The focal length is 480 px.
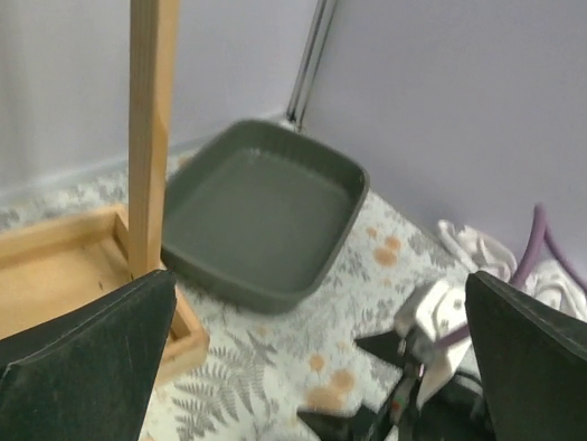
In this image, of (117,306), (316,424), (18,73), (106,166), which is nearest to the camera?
(117,306)

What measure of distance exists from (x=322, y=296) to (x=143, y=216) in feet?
0.944

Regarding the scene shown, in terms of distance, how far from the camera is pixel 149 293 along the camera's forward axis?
131mm

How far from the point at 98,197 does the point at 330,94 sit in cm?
48.9

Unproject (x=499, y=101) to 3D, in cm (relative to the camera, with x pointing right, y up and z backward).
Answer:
(32.5, 18.8, -73.4)

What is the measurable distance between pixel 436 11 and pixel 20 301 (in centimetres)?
71.1

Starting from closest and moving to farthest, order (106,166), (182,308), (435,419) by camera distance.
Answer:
(435,419), (182,308), (106,166)

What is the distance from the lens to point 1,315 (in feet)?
1.794

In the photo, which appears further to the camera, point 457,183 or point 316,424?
point 457,183

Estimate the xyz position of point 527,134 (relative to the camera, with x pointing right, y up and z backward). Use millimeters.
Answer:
(364, 133, -720)

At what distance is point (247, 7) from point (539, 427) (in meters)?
0.804

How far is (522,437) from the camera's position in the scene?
104mm

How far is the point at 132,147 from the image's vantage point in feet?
1.493

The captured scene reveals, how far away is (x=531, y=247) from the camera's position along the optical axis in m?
0.760

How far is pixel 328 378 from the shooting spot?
590 mm

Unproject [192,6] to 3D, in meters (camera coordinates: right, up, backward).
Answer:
(-0.146, 0.314, -0.713)

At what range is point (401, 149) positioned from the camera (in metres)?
0.897

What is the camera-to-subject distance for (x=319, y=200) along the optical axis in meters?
0.824

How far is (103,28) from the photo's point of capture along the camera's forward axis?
636 mm

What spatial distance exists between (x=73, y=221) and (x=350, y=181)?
43.7cm

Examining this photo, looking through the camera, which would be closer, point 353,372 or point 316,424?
point 316,424

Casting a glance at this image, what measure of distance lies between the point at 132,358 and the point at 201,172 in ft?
2.142

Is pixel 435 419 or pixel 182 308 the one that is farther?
pixel 182 308
